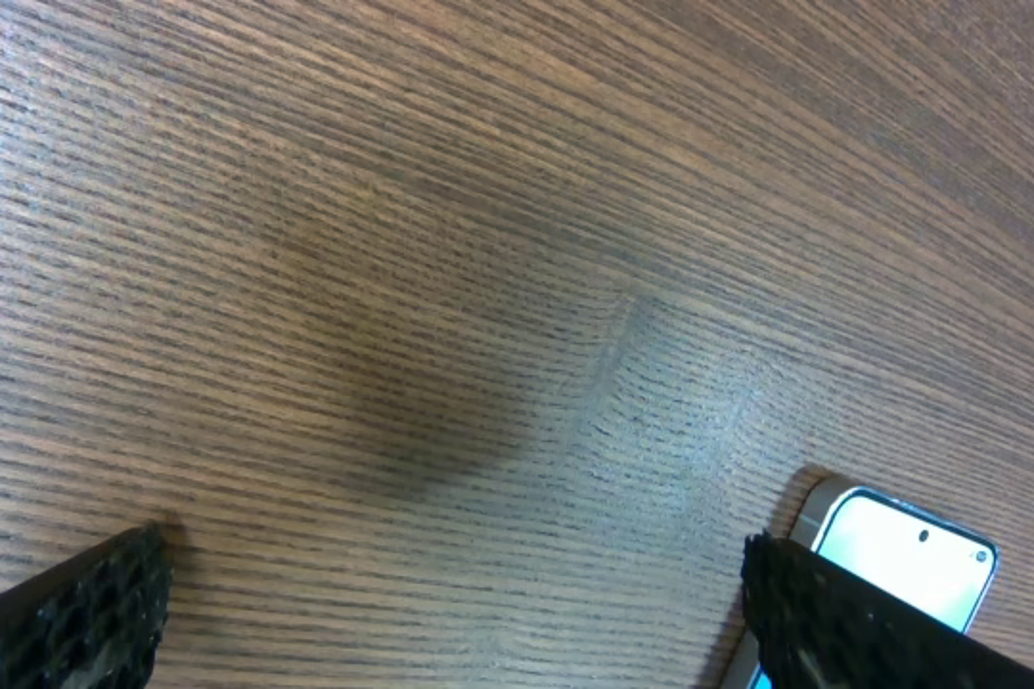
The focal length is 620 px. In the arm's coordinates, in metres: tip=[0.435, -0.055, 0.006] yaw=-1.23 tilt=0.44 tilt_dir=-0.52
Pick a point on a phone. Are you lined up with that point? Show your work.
Phone: at (897, 555)
Going straight down, the gripper lands at: (423, 510)
Gap right in the image: about 0.122 m
Gap up in the image: about -0.029 m
Image right, in the arm's axes = (cos(yaw), sin(yaw)) = (cos(-1.23), sin(-1.23)) = (0.334, -0.942)
Image up, in the arm's axes = (-sin(yaw), cos(yaw)) = (0.942, 0.334)
Move = gap right * image right + gap up * image up = 0.122 * (0.334, -0.942) + (-0.029) * (0.942, 0.334) = (0.013, -0.125) m
Target = tip + move = (0.435, -0.055) + (0.013, -0.125) = (0.448, -0.180) m
Distance to move = sqrt(0.013^2 + (-0.125)^2) = 0.126 m
Lined up (within 0.02 m)? 0.126 >= 0.02, so no
